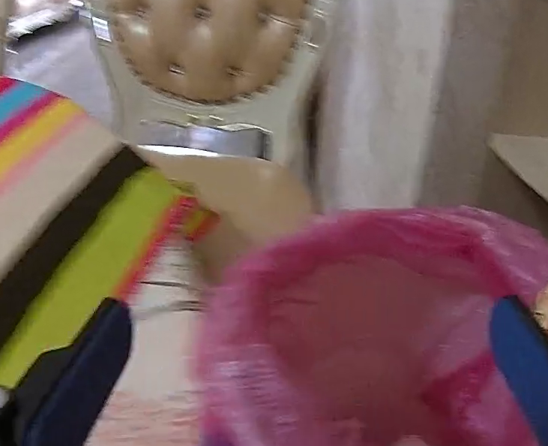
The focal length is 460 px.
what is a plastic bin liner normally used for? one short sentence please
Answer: it lines a bin to hold trash and keep the bin clean.
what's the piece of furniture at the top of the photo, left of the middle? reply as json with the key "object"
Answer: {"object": "chair"}
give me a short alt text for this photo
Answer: gripper above a pink plastic liner, with striped fabric nearby
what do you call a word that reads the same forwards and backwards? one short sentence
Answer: a word like that is called a palindrome.
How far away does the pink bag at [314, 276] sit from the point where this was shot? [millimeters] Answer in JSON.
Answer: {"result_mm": 273}
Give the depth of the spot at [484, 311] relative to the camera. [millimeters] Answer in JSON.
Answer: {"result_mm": 283}
